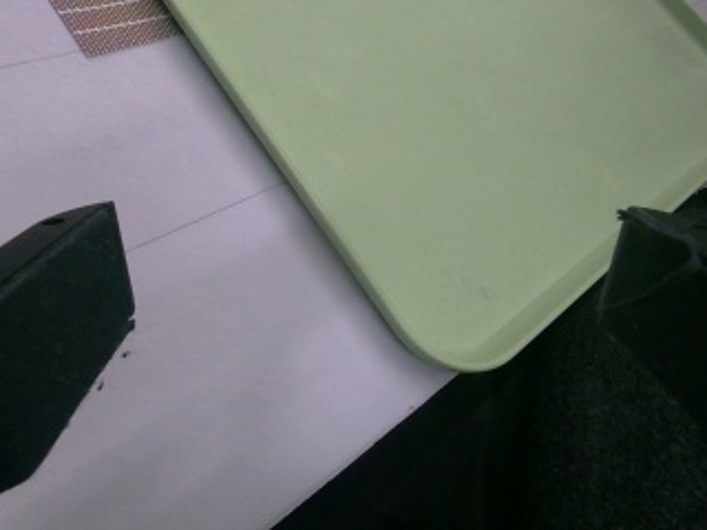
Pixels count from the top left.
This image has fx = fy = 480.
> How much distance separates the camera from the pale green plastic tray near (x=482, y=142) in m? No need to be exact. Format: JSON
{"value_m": 0.25}
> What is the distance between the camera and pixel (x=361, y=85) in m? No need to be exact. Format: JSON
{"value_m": 0.24}
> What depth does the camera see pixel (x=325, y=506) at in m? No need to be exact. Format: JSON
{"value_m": 0.18}
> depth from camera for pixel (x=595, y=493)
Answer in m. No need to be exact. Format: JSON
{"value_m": 0.22}
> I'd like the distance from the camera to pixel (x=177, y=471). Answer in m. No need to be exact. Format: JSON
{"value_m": 0.14}
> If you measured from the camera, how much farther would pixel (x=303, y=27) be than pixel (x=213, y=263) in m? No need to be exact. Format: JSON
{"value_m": 0.06}
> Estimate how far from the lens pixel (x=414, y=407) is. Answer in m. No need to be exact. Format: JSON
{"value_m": 0.18}
